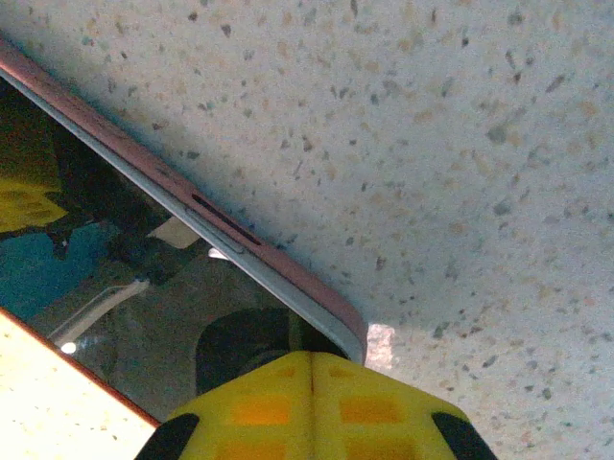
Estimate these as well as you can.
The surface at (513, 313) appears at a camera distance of 0.096 m.
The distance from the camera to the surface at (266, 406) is 0.072 m.
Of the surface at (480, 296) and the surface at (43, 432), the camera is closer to the surface at (480, 296).
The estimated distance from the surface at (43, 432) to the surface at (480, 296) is 0.171 m.
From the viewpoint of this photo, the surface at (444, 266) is 0.095 m away.
